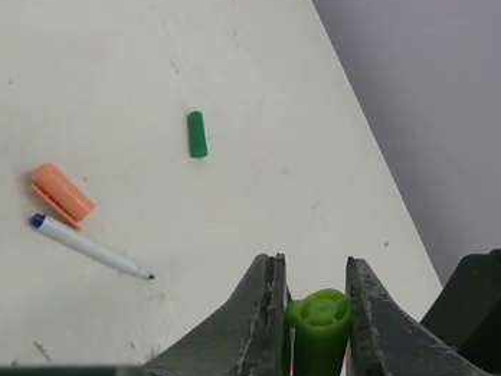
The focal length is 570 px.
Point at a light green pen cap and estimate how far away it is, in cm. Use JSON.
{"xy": [317, 319], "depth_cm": 12.2}
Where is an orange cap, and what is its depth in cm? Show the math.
Position in the image: (55, 189)
Edges: (36, 169), (84, 217)
Size in pixels = √((84 - 36)² + (217 - 169)²) = 68 px
Physical size ≈ 4.0 cm
Distance from the camera = focal length × physical size / size in pixels = 570 × 4.0 / 68 = 33.5 cm
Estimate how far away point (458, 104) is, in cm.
70.6
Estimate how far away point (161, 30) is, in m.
0.493
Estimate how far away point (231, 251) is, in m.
0.457
